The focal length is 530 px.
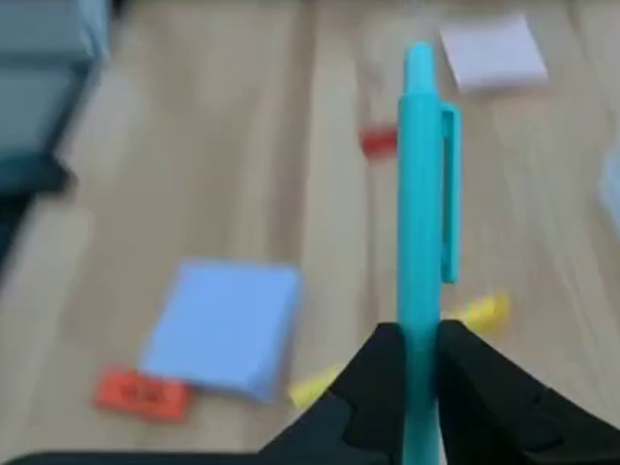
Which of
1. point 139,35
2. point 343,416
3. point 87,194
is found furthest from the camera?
point 139,35

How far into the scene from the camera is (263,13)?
0.504m

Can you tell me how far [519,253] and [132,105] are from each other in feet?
1.036

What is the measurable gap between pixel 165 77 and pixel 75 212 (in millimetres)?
147

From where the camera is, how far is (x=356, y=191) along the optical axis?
364 mm

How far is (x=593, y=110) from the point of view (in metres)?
0.395

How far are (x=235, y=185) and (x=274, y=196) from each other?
0.099ft

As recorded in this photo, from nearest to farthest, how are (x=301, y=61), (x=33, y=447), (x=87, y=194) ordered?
(x=33, y=447)
(x=87, y=194)
(x=301, y=61)

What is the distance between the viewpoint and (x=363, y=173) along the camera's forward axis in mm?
373

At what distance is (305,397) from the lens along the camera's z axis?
278 mm

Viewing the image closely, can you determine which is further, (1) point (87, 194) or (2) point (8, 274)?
(1) point (87, 194)

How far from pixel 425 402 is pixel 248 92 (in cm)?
37.7

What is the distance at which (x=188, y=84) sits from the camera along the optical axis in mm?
450

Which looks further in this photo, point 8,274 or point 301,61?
point 301,61

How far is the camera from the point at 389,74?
1.439ft

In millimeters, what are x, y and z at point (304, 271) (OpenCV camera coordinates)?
(-3, 24, 328)

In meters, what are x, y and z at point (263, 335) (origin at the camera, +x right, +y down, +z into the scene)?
(-0.025, 0.056, 0.291)

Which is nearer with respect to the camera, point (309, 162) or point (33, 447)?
point (33, 447)

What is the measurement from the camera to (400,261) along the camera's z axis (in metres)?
0.101

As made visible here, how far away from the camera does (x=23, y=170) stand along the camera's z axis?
1.287 ft

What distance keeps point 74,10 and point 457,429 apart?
574 mm

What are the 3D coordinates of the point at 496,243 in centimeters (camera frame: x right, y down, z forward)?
(12.0, 0.7, 32.7)

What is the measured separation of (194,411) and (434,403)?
212mm
